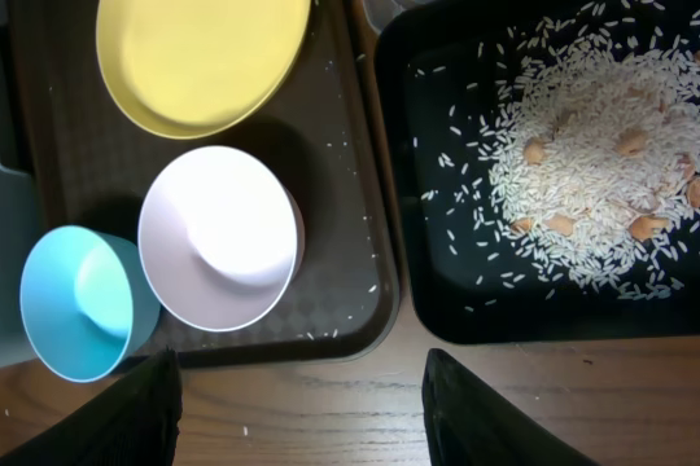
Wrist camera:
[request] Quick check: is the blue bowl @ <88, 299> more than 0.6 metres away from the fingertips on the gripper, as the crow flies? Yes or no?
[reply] No
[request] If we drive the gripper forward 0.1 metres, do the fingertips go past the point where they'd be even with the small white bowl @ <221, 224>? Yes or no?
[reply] No
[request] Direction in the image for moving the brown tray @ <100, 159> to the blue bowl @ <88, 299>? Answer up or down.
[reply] down
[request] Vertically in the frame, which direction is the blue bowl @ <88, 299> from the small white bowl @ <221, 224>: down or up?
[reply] down
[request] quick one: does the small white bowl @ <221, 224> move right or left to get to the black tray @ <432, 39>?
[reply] right
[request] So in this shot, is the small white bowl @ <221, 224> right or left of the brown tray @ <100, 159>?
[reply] right
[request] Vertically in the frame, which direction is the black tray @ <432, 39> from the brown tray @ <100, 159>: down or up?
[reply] up
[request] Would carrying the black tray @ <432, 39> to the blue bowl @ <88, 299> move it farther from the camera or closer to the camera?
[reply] farther
